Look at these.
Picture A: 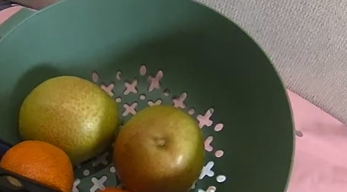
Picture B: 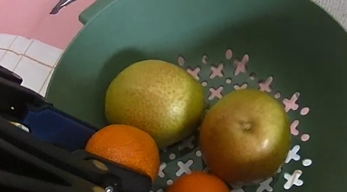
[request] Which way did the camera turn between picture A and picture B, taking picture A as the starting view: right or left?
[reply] Left
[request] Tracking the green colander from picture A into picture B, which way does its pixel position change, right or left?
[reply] Right
